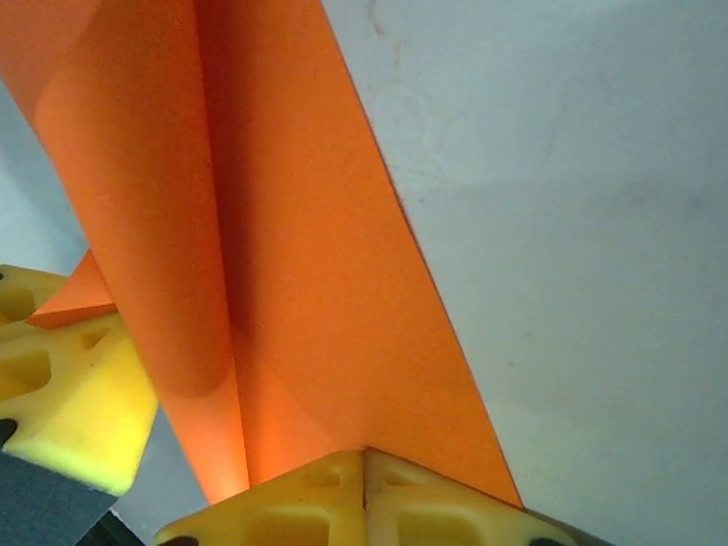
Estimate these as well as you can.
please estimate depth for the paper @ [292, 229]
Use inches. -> Estimated at 3.0 in.
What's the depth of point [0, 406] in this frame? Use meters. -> The depth is 0.099 m.
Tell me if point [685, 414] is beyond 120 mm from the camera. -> No.
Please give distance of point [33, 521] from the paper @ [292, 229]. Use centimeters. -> 8.8 cm
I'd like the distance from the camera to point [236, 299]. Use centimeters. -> It's roughly 9.8 cm from the lens.
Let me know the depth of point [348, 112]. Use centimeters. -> Roughly 6.1 cm from the viewpoint.
